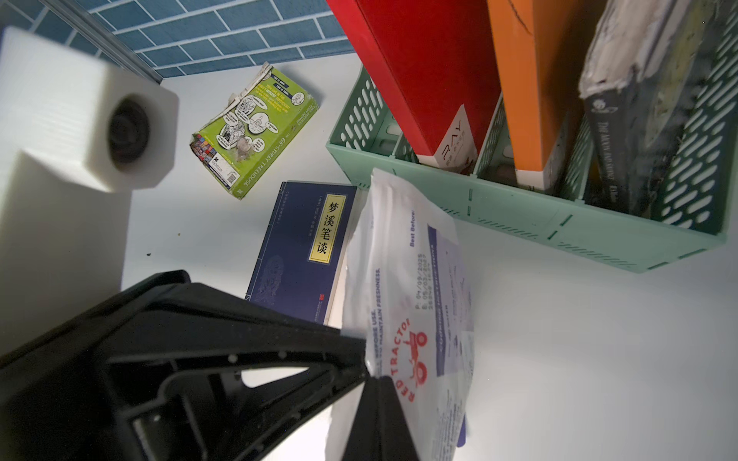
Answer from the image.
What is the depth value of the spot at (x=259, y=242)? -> approx. 393 mm
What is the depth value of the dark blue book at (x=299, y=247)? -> approx. 364 mm
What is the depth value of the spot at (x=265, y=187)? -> approx. 424 mm
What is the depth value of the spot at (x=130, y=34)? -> approx. 550 mm
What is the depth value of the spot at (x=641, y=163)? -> approx. 172 mm
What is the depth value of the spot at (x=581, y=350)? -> approx. 244 mm
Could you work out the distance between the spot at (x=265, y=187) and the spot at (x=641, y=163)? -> approx. 435 mm
